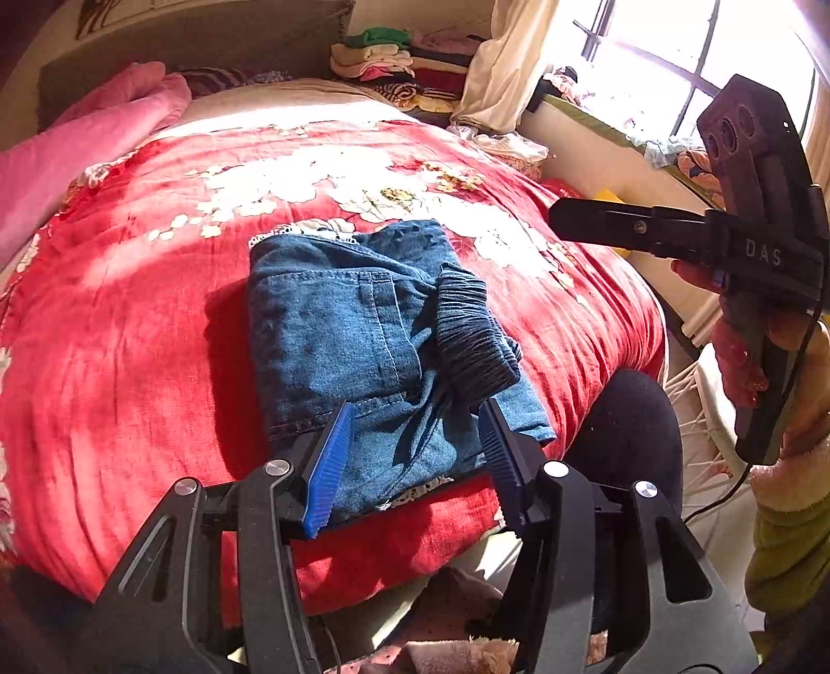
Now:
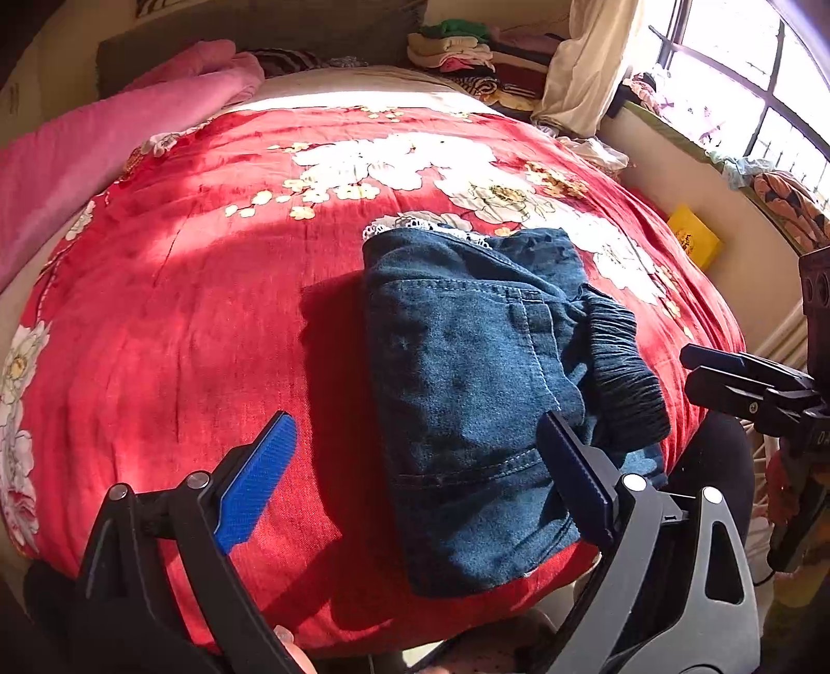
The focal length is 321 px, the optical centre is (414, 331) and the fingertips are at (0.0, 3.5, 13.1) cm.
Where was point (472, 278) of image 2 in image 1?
[331, 268]
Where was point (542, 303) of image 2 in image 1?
[389, 281]
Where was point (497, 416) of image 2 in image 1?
[339, 372]
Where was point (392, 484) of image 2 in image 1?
[268, 436]
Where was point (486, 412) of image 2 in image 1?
[330, 369]
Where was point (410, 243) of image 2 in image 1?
[279, 246]
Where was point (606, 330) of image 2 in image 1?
[452, 298]
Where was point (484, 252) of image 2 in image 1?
[345, 246]
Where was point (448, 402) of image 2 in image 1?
[300, 363]
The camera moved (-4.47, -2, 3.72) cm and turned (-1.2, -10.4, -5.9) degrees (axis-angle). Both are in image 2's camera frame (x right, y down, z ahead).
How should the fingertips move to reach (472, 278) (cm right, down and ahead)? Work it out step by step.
Match in image 1: (331, 268)
Lens distortion: small
Without the rotation = (331, 268) rotated by (1.2, 10.4, 5.9) degrees = (398, 258)
Parallax in x = 398 − 472 = -74 px
Pixels from centre = 398 − 414 = -16 px
Depth = (focal length × move right − pixels from centre × move ahead) ÷ parallax = (321 × (-4.47) − (-16) × 3.72) ÷ (-74) = (-1434.87 − (-59.52)) ÷ (-74) = -1375.35 ÷ (-74) = 18.6 cm
Right of the camera ≈ 3.5 cm
Down from the camera ≈ -3.1 cm
From the fingertips = (right, down, depth) − fingertips = (3.5, -3.1, 18.6) − (0.0, 3.5, 13.1) = (3.5, -6.6, 5.5) cm
Would the fingertips close on that exact spot? no
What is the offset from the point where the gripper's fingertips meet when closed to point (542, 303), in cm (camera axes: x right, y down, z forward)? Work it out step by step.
Match in image 1: (389, 281)
Lens distortion: too large to triangulate
Estimated depth ≈ 16.5 cm
Right of the camera ≈ 7.0 cm
Down from the camera ≈ -1.5 cm
From the fingertips = (right, down, depth) − fingertips = (7.0, -1.5, 16.5) − (0.0, 3.5, 13.1) = (7.0, -5.0, 3.4) cm
Would the fingertips close on that exact spot? no
